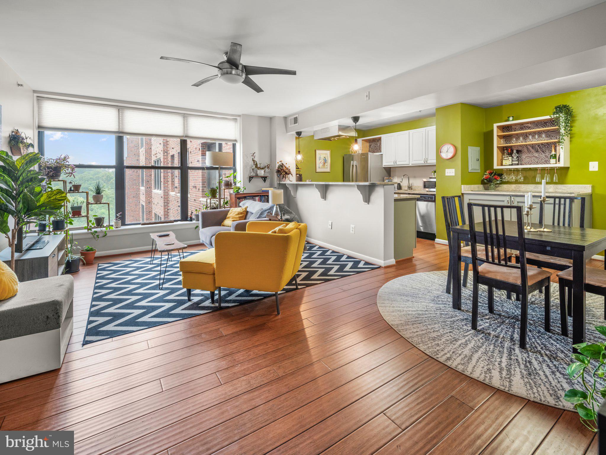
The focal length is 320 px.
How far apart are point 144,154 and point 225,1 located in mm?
3989

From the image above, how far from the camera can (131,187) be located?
18.8 ft

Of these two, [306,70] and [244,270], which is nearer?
[244,270]

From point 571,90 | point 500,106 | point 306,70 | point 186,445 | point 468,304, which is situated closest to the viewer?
point 186,445

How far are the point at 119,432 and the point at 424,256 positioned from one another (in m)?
4.37

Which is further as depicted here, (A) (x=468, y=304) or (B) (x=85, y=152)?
(B) (x=85, y=152)

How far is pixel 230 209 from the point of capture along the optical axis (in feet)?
18.0

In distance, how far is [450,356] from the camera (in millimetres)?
2129

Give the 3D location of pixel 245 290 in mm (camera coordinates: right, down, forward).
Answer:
(-609, 666, 3428)

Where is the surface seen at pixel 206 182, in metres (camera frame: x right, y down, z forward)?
(-1.95, -0.90, 6.52)

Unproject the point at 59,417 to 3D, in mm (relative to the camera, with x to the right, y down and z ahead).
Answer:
(-1223, 956, 1621)

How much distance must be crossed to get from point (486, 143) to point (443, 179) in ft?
3.42

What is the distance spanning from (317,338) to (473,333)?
1.19 metres

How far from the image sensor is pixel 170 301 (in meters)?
3.19

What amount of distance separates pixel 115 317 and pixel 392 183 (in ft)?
11.7

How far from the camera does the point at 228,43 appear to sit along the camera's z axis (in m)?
3.35

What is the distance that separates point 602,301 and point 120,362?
411 centimetres

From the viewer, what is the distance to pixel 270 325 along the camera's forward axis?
264cm

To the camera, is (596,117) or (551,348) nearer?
(551,348)

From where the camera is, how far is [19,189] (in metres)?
2.69

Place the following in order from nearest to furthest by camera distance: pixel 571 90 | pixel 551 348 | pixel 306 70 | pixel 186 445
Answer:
pixel 186 445, pixel 551 348, pixel 306 70, pixel 571 90

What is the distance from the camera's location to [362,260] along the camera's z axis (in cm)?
464

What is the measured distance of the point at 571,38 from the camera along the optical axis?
2.82 metres
